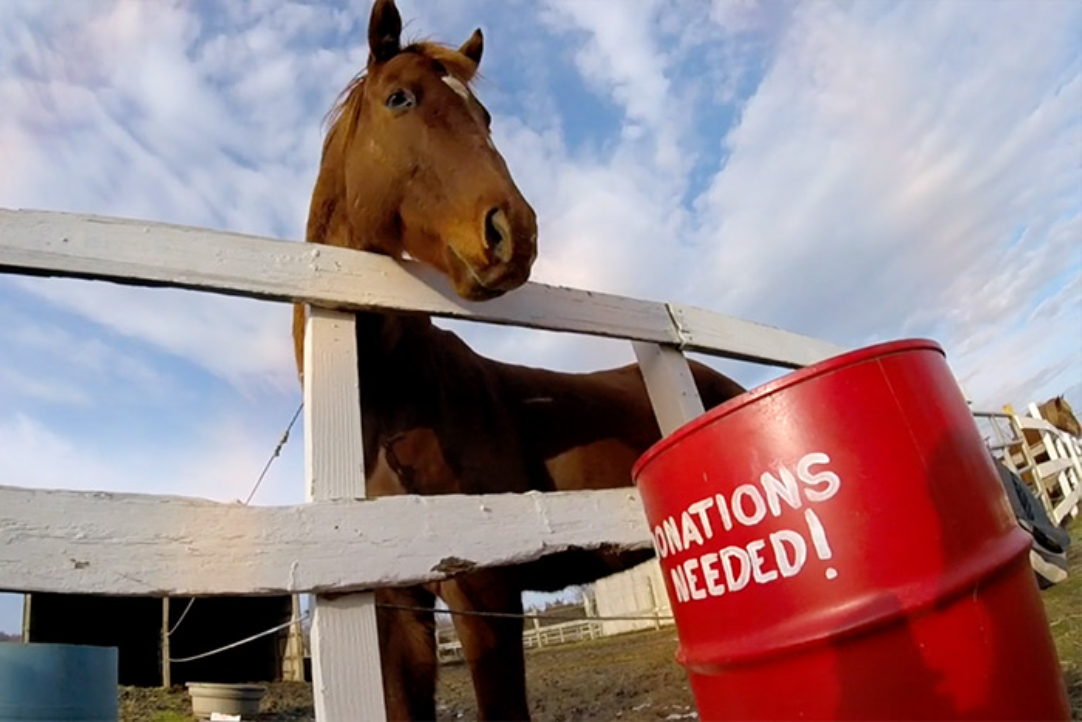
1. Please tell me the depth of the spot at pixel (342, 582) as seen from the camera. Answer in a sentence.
It's about 1.81 m away.
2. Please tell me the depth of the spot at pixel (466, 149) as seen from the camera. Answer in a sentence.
It's about 2.57 m away.
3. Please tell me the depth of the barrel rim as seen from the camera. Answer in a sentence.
It's about 1.73 m away.
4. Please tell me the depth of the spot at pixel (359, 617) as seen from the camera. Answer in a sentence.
It's about 1.82 m away.
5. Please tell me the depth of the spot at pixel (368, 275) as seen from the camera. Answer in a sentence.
It's about 2.17 m away.
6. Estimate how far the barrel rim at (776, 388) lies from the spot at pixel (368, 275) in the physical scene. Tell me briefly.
Roughly 0.95 m in a straight line.
